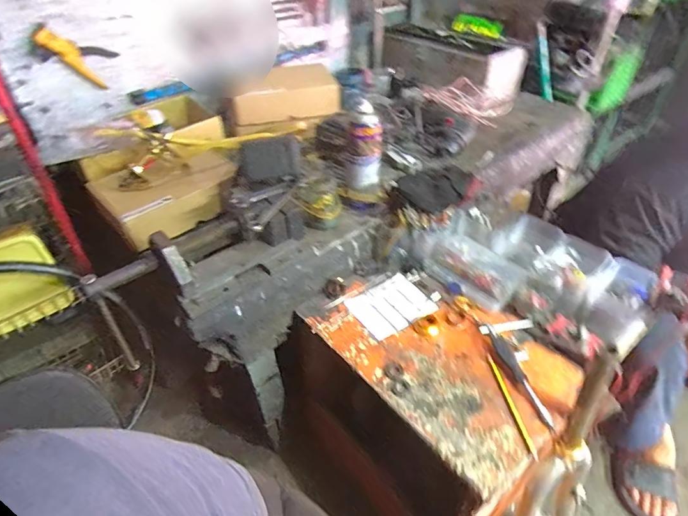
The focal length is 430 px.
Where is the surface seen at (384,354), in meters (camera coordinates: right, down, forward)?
(0.070, 0.165, 0.733)

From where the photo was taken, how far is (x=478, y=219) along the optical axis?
34.93 inches

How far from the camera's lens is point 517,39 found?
1.42 m

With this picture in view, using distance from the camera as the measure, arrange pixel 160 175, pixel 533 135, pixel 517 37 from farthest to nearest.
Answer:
pixel 517 37 → pixel 533 135 → pixel 160 175

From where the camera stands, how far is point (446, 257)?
861mm

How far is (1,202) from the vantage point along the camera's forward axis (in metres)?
0.80

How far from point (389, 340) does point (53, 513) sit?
62.1 cm

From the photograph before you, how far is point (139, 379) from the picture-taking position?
106.8cm

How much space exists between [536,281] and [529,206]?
84.8cm

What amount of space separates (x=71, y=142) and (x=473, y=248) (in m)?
0.89

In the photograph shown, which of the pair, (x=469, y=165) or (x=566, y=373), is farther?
(x=469, y=165)

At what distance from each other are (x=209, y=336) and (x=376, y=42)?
1.22m

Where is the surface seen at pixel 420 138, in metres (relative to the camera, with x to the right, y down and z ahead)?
(0.196, -0.306, 1.100)

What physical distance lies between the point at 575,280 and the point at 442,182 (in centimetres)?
29.5

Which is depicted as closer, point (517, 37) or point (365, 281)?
point (365, 281)

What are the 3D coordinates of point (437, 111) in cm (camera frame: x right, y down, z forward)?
(24.4, -38.4, 113.1)

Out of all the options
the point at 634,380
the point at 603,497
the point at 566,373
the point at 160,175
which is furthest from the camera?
the point at 603,497

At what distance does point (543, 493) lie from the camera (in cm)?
69.2

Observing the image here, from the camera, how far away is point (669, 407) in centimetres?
88.8

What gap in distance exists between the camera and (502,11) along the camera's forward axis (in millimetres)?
1394

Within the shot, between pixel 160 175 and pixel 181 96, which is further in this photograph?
pixel 181 96

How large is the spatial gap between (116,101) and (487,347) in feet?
3.37

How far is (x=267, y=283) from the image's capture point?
77.4 cm
